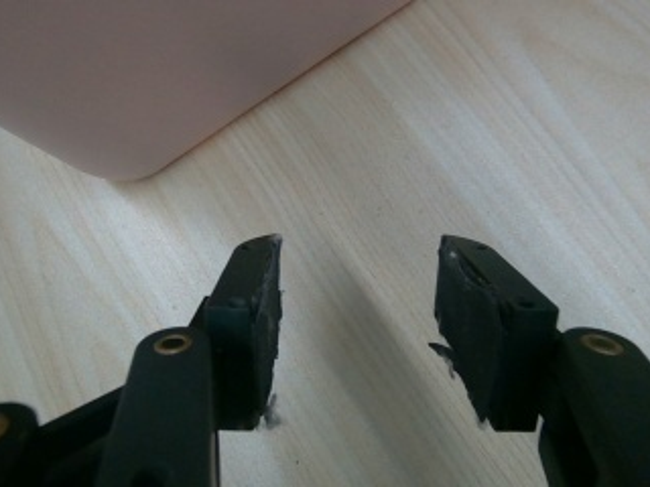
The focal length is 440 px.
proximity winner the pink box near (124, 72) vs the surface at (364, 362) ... the pink box near (124, 72)
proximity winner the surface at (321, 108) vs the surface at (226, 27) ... the surface at (226, 27)
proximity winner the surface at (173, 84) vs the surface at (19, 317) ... the surface at (173, 84)
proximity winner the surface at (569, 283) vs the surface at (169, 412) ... the surface at (169, 412)
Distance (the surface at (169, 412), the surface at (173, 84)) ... 9.0 cm
